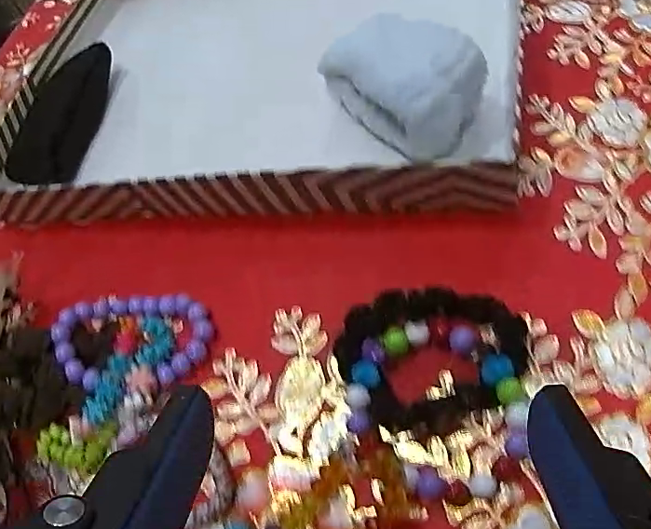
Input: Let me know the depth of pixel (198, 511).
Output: 21.4 centimeters
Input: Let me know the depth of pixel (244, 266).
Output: 26.5 centimeters
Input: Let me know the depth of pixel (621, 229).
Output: 21.2 centimeters
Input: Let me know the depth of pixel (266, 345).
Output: 24.1 centimeters
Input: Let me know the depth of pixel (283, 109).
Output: 30.4 centimeters
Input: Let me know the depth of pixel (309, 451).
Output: 21.3 centimeters
